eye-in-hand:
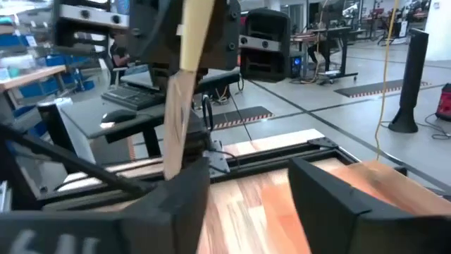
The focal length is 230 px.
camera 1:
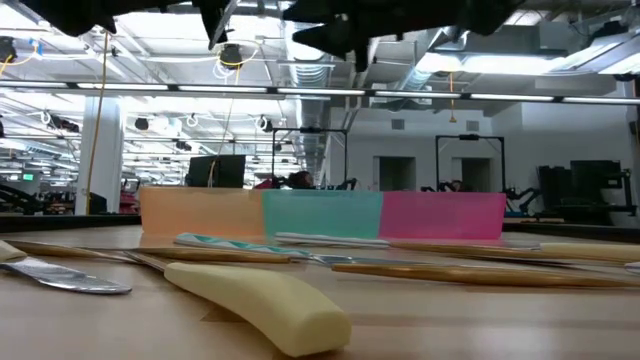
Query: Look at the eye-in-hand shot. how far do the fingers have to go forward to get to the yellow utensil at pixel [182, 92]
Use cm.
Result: ~5.4cm
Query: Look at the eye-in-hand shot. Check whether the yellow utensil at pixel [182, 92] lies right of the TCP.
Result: nope
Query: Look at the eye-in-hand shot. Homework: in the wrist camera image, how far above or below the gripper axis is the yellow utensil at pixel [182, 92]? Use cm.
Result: 2.5cm up
